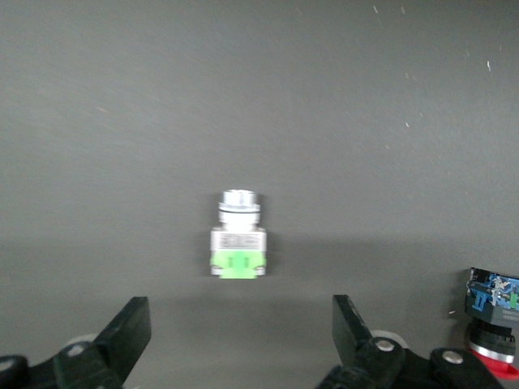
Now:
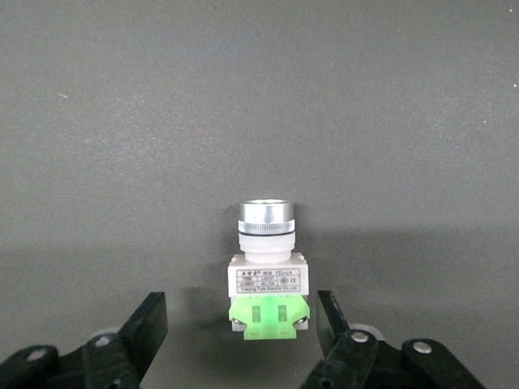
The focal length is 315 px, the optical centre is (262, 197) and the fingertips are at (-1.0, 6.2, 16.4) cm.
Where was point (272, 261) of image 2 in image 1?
[241, 229]
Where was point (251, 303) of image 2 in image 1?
[227, 255]
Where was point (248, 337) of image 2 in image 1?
[224, 276]
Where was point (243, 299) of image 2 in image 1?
[222, 252]
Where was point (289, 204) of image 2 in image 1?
[256, 194]
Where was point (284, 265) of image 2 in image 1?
[249, 232]
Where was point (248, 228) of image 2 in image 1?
[227, 208]
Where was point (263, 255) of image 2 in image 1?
[235, 225]
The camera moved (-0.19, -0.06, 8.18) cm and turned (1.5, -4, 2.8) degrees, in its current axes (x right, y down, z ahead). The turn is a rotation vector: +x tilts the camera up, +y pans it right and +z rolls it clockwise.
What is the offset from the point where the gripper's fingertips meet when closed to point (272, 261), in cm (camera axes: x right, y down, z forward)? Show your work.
Match in image 1: (241, 229)
Lens distortion: small
Without the rotation = (241, 229) rotated by (-1.5, 4, -2.8) degrees = (265, 238)
Disparity in y = 238 − 261 = -23 px
Pixels from centre = 238 − 197 = 41 px
Depth = (focal length × move down − pixels from centre × move ahead) ÷ disparity = (315 × (-0.06) − 41 × 8.18) ÷ (-23) = (-18.9 − 335.38) ÷ (-23) = -354.28 ÷ (-23) = 15.4 cm
Right of the camera = (x − centre x) × depth ÷ focal length = (272 − 262) × 15.4 ÷ 315 = 0.5 cm
Down from the camera = (y − centre y) × depth ÷ focal length = (261 − 197) × 15.4 ÷ 315 = 3.1 cm
Offset = (right, down, depth) − fingertips = (0.5, 3.1, 15.4) − (-1.0, 6.2, 16.4) = (1.5, -3.1, -1.0) cm
Is that point where the fingertips would close? no
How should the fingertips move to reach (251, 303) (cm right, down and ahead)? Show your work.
Match in image 1: (227, 255)
Lens distortion: small
Without the rotation = (227, 255) rotated by (-1.5, 4, -2.8) degrees = (252, 264)
Disparity in y = 264 − 303 = -39 px
Pixels from centre = 264 − 197 = 67 px
Depth = (focal length × move down − pixels from centre × move ahead) ÷ disparity = (315 × (-0.06) − 67 × 8.18) ÷ (-39) = (-18.9 − 548.06) ÷ (-39) = -566.96 ÷ (-39) = 14.5 cm
Right of the camera = (x − centre x) × depth ÷ focal length = (251 − 262) × 14.5 ÷ 315 = -0.5 cm
Down from the camera = (y − centre y) × depth ÷ focal length = (303 − 197) × 14.5 ÷ 315 = 4.9 cm
Offset = (right, down, depth) − fingertips = (-0.5, 4.9, 14.5) − (-1.0, 6.2, 16.4) = (0.5, -1.3, -1.9) cm
Is that point where the fingertips would close? maybe
